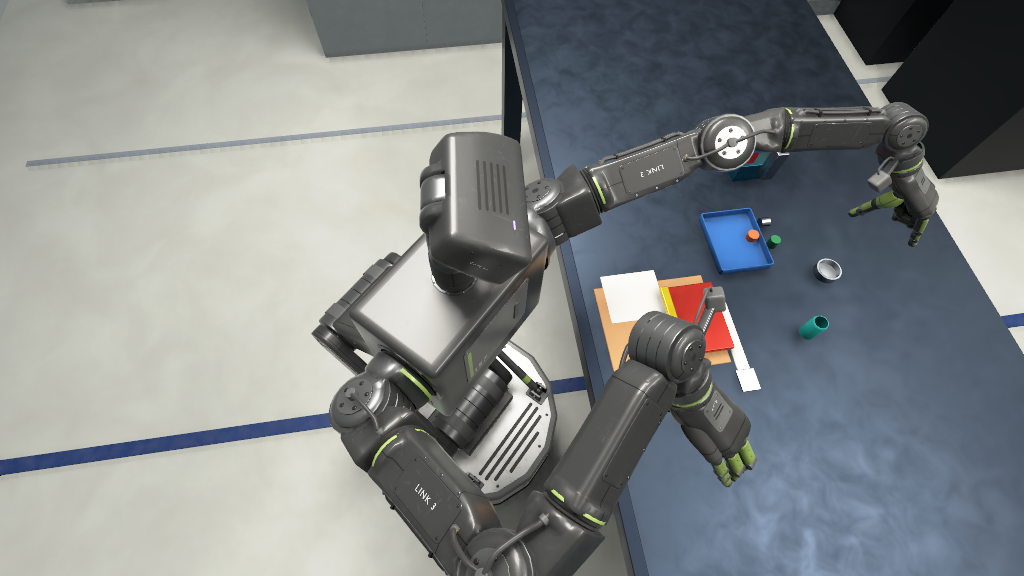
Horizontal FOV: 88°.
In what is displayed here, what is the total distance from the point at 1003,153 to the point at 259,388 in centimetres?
310.8

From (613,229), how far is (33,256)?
7.426ft

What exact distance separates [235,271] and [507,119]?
3.978ft

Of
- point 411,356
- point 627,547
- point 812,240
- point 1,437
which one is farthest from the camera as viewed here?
point 1,437

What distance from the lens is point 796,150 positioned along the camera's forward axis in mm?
890

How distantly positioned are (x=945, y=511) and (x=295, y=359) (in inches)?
71.95

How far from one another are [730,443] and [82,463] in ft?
6.64

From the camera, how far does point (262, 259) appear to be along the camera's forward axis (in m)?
2.08

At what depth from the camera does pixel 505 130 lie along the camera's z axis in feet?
7.00

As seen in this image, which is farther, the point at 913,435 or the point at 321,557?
the point at 321,557

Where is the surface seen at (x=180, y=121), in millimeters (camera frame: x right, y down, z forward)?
(-1493, -750, 2385)

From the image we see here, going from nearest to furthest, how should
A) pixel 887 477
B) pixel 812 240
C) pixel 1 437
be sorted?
pixel 887 477
pixel 812 240
pixel 1 437

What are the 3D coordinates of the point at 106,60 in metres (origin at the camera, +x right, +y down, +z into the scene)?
(-1.949, -1.094, 2.545)

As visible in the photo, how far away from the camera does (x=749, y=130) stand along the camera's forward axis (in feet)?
2.80

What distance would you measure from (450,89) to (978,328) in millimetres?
2151

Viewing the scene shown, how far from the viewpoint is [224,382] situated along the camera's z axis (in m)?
1.86

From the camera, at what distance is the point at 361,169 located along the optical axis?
7.503ft

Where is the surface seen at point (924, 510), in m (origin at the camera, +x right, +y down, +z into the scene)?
(0.740, 0.399, 0.950)

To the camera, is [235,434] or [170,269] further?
[170,269]

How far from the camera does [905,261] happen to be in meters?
1.18

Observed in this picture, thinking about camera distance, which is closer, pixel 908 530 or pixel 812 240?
pixel 908 530

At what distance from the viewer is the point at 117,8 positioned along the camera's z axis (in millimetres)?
2712

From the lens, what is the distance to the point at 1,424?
177.5 cm
